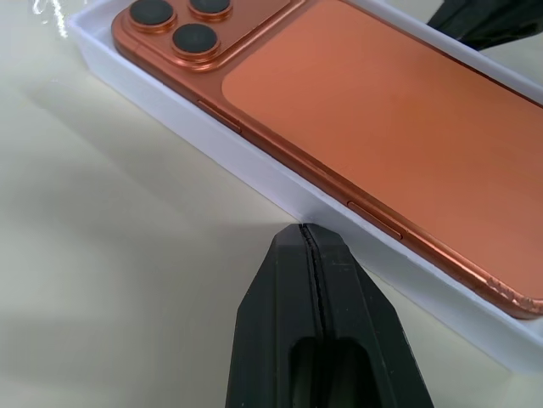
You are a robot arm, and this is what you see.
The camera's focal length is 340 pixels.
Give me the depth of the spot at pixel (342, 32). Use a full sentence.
In this image, the depth of the spot at pixel (342, 32) is roughly 0.112 m.
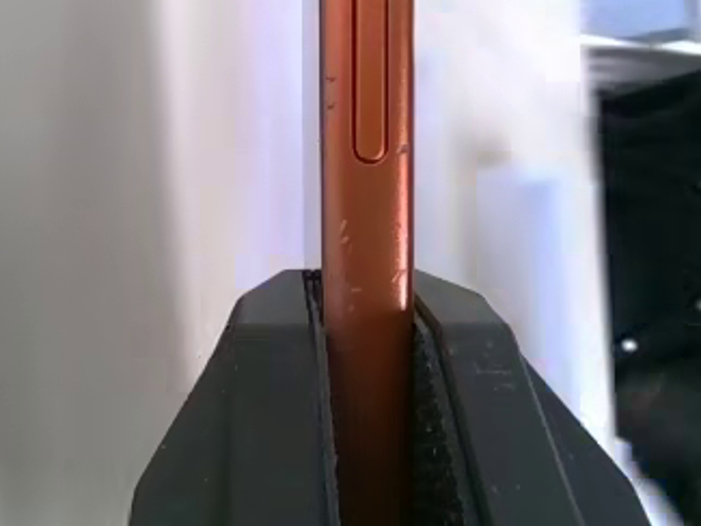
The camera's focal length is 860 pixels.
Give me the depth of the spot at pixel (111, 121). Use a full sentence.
In this image, the depth of the spot at pixel (111, 121) is roughly 0.151 m.
